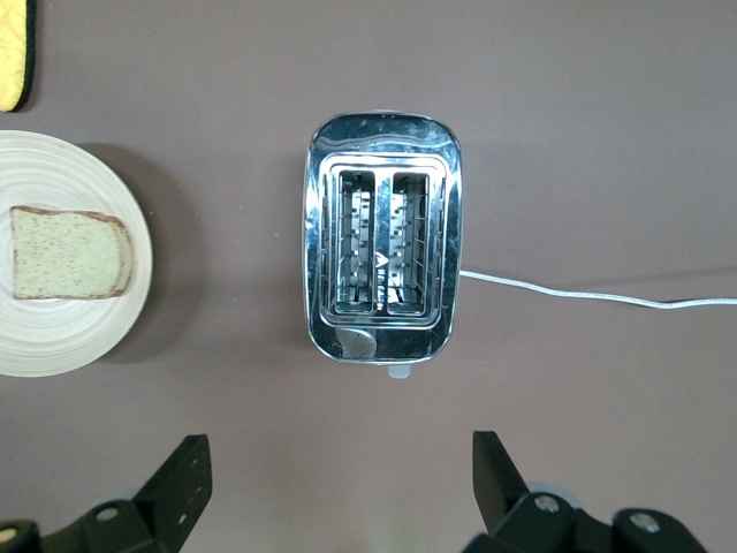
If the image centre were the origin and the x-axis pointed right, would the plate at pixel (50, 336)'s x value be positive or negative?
negative
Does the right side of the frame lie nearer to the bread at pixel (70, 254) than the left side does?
no
